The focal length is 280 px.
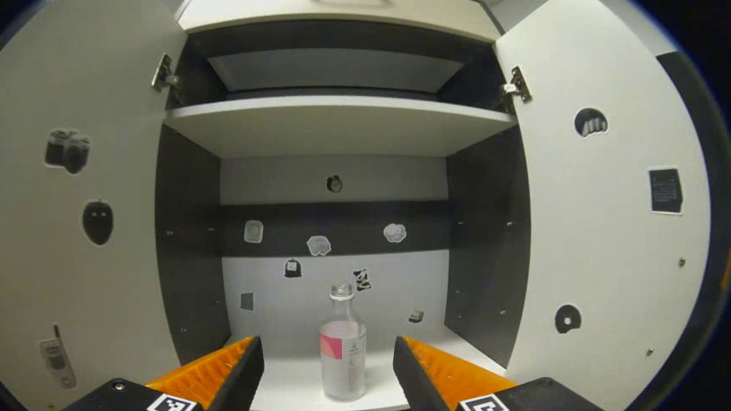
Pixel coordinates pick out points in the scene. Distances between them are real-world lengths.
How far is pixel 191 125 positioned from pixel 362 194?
0.340m

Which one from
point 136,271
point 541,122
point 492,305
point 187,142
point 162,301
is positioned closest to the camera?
point 136,271

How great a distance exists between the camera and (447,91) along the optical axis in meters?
0.533

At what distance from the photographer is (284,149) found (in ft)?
1.547

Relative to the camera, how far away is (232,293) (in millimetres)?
478

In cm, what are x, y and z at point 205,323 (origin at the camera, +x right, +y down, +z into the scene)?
(-25.2, 21.5, 34.2)

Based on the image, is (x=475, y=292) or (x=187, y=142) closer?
(x=187, y=142)

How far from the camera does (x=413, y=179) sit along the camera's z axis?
1.814ft

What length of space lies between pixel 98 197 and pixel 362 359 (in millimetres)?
346

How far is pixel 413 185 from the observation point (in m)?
0.552

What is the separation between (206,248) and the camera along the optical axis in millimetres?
397

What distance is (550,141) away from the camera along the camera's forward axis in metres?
0.265

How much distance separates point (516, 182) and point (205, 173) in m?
0.494

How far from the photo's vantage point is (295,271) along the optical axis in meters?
0.503

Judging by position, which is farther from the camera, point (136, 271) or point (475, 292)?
point (475, 292)

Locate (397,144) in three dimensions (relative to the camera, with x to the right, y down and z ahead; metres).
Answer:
(0.059, -0.123, 0.471)

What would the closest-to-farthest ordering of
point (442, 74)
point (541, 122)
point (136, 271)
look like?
point (136, 271) → point (541, 122) → point (442, 74)

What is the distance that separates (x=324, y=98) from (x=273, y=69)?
0.242 meters

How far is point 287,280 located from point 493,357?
0.421m

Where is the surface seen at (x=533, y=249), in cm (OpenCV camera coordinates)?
(22.0, 6.0, 30.2)

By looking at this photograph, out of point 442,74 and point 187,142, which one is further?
point 442,74

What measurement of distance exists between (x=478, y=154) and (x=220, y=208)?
499 mm

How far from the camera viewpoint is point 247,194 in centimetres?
49.7
